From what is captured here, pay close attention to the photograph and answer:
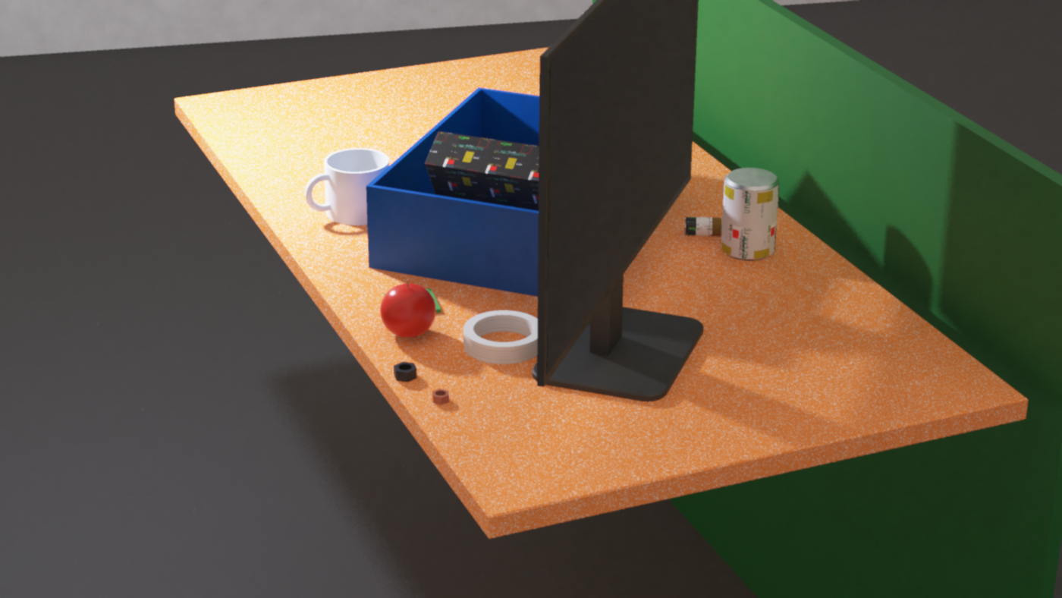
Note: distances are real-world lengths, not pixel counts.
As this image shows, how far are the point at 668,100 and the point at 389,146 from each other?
703 millimetres

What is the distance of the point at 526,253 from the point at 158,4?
129.53 inches

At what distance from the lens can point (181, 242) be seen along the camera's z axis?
466.5cm

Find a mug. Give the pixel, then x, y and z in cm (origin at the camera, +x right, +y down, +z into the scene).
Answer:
[347, 184], at (-25.6, -16.1, 293.7)

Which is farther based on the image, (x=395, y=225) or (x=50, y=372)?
(x=50, y=372)

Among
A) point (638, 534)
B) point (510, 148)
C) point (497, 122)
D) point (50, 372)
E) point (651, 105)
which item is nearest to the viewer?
point (651, 105)

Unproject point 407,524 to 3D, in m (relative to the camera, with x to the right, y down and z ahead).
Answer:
(-0.213, 0.389, 3.630)

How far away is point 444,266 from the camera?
9.169ft

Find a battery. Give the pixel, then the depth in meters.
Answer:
(703,226), 2.922 meters

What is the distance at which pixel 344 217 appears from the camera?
296.2cm

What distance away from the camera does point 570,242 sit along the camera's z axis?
2317 mm

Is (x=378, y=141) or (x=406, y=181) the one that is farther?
(x=378, y=141)

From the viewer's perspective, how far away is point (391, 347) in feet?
8.634

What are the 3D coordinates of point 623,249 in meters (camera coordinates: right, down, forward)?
(0.113, -0.060, 2.545)

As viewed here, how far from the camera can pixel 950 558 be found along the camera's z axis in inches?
112.18

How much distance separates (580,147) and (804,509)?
1.111 meters

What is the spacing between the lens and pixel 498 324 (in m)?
2.666

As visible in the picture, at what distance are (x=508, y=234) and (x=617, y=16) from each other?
0.461 metres

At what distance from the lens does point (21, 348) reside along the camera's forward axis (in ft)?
13.799
